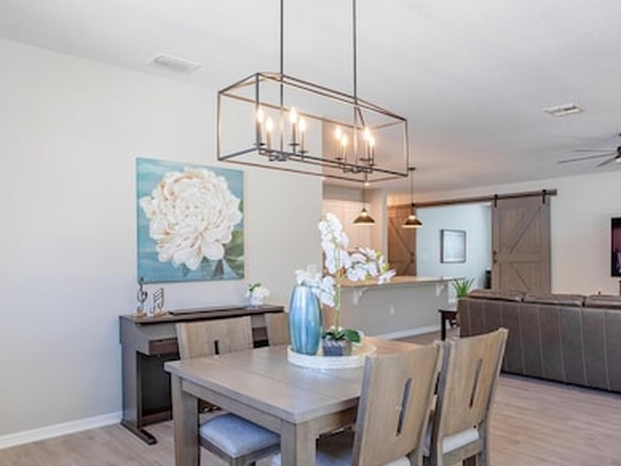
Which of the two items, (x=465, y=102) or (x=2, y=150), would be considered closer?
(x=2, y=150)

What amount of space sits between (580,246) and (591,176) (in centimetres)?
115

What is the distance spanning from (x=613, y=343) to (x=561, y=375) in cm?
58

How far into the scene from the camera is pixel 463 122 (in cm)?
530

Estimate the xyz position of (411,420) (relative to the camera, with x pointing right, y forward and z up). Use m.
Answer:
(0.37, 1.87, -0.70)

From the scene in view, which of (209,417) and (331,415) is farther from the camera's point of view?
(209,417)

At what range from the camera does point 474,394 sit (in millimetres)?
2172

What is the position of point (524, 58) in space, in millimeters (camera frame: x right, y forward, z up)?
(1495, 3669, 1215)

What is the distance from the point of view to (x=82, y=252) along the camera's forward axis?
359 centimetres

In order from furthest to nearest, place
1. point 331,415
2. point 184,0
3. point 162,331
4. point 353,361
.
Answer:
point 162,331 → point 184,0 → point 353,361 → point 331,415

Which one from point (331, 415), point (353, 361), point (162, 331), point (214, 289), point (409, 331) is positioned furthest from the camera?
point (409, 331)

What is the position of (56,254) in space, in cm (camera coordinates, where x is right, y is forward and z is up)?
(-173, 348, -15)

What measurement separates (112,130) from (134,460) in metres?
2.28

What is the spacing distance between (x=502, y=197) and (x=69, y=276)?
7874 millimetres

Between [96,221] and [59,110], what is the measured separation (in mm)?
782

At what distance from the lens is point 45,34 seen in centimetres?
326

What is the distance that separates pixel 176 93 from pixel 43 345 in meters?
2.12

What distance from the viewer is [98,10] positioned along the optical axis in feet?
9.66

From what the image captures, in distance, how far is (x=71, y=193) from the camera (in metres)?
3.56

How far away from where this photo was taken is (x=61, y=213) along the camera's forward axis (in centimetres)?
352

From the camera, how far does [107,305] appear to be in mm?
3712

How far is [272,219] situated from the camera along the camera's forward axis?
15.1 feet

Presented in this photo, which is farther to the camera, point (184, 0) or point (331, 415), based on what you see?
point (184, 0)
